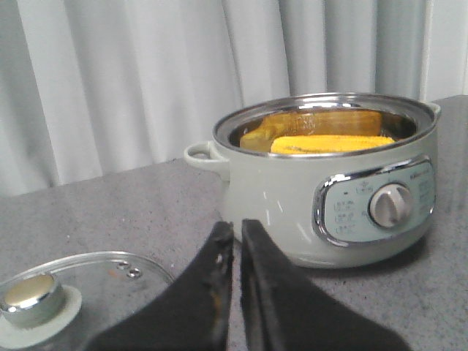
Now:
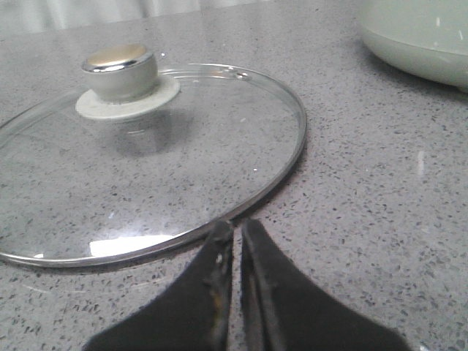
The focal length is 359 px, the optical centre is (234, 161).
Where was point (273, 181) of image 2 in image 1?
out of view
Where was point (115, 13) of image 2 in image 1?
[20, 185]
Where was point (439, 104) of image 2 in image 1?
hidden
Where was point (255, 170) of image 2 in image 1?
out of view
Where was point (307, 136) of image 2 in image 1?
hidden
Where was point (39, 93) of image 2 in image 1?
out of view
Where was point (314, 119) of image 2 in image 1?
hidden
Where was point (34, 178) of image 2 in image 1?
out of view
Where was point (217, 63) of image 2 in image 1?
[117, 243]
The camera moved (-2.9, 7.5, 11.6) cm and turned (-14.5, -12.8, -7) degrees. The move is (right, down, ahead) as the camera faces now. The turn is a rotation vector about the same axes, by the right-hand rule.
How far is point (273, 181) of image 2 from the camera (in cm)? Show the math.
Match in image 1: out of view, so can't triangulate
Depth ≈ 20.3 cm
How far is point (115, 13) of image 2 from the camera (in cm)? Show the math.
Match in image 1: (20, 185)
Lens distortion: small
Without the rotation = (20, 185) rotated by (14.5, 12.8, 7) degrees = (118, 75)
Parallax in y = 75 - 13 = 62 px
Pixels from centre = 75 - 161 = -86 px
Depth = (focal length · move down - pixels from centre · move ahead) / parallax = (359 · 7.5 - (-86) · 11.6) / 62 = (2692.5 - (-997.6)) / 62 = 3690.1 / 62 = 59.5 cm
